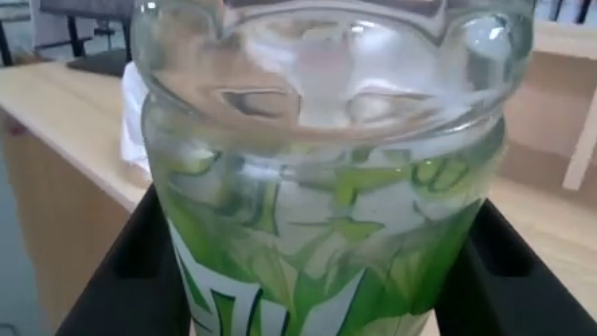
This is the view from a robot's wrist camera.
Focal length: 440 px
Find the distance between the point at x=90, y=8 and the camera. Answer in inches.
approx. 42.8 inches

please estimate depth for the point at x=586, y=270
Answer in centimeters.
approx. 39.7 centimeters

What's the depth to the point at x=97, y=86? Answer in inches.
approx. 34.7 inches

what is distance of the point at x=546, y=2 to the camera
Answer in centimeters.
approx. 185.0 centimeters

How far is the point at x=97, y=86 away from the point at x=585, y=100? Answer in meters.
approx. 0.855 meters

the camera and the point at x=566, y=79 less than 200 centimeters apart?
yes

